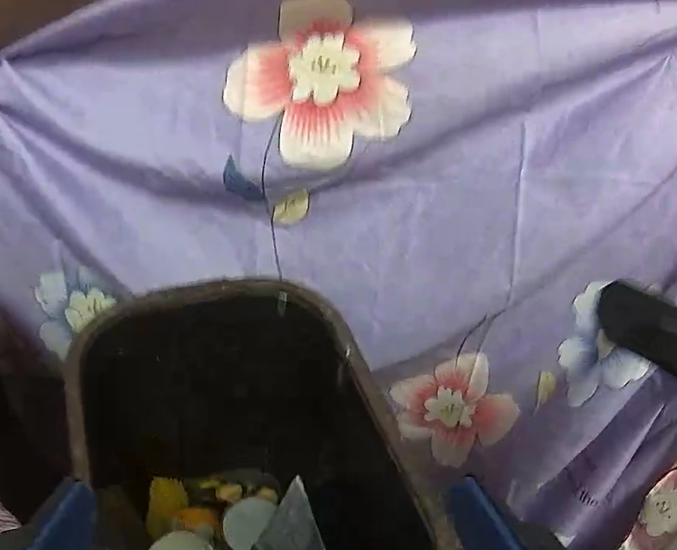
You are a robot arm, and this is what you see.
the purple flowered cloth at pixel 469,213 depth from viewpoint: 39.6 centimeters
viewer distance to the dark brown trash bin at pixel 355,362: 34.3 centimeters
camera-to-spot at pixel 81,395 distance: 27.8 centimeters
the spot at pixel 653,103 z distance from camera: 31.2 centimeters
